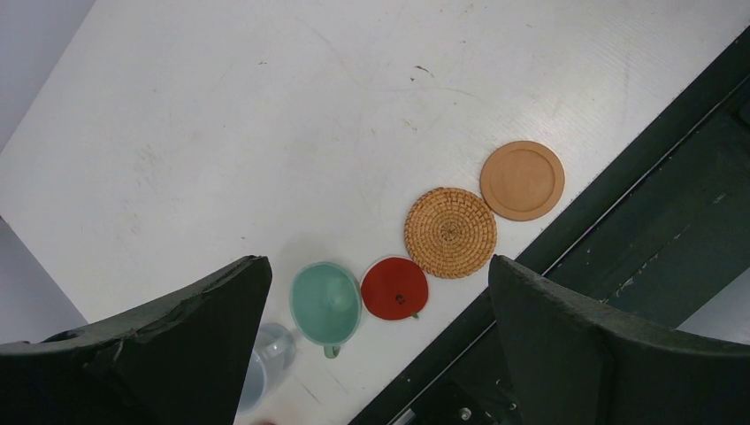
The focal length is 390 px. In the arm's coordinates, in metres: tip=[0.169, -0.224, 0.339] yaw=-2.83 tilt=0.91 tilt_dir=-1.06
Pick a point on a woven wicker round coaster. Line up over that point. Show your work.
Woven wicker round coaster: pixel (450, 232)
Going straight down, the gripper lands at: (445, 234)
Error right in the picture ≈ 0.006 m
Error up in the picture ≈ 0.003 m
Picture right, in the arm's axes = (cos(yaw), sin(yaw)) = (cos(-2.83), sin(-2.83)) = (-0.952, -0.307)
Picture up, in the arm's axes = (-sin(yaw), cos(yaw)) = (0.307, -0.952)
Move = error right * picture right + error up * picture up = 0.006 * (-0.952, -0.307) + 0.003 * (0.307, -0.952) = (-0.005, -0.005) m
Target = tip + move = (0.169, -0.224) + (-0.005, -0.005) = (0.164, -0.229) m
Distance to move = sqrt((-0.005)^2 + (-0.005)^2) = 0.007 m
Already lined up (within 0.02 m)? 0.007 < 0.02, so yes
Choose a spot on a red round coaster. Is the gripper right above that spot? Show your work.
Red round coaster: pixel (394, 289)
Going straight down, the gripper lands at: (445, 234)
Error right in the picture ≈ -0.063 m
Error up in the picture ≈ -0.067 m
Picture right, in the arm's axes = (cos(yaw), sin(yaw)) = (cos(-2.83), sin(-2.83)) = (-0.952, -0.307)
Picture up, in the arm's axes = (-sin(yaw), cos(yaw)) = (0.307, -0.952)
Move = error right * picture right + error up * picture up = -0.063 * (-0.952, -0.307) + (-0.067) * (0.307, -0.952) = (0.039, 0.083) m
Target = tip + move = (0.169, -0.224) + (0.039, 0.083) = (0.208, -0.141) m
Distance to move = sqrt(0.039^2 + 0.083^2) = 0.092 m
Lined up (within 0.02 m)? 0.092 >= 0.02, so no
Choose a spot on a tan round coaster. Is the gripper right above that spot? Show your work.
Tan round coaster: pixel (522, 180)
Going straight down, the gripper lands at: (445, 234)
Error right in the picture ≈ 0.086 m
Error up in the picture ≈ 0.063 m
Picture right, in the arm's axes = (cos(yaw), sin(yaw)) = (cos(-2.83), sin(-2.83)) = (-0.952, -0.307)
Picture up, in the arm's axes = (-sin(yaw), cos(yaw)) = (0.307, -0.952)
Move = error right * picture right + error up * picture up = 0.086 * (-0.952, -0.307) + 0.063 * (0.307, -0.952) = (-0.063, -0.086) m
Target = tip + move = (0.169, -0.224) + (-0.063, -0.086) = (0.106, -0.310) m
Distance to move = sqrt((-0.063)^2 + (-0.086)^2) = 0.107 m
Lined up (within 0.02 m)? 0.107 >= 0.02, so no
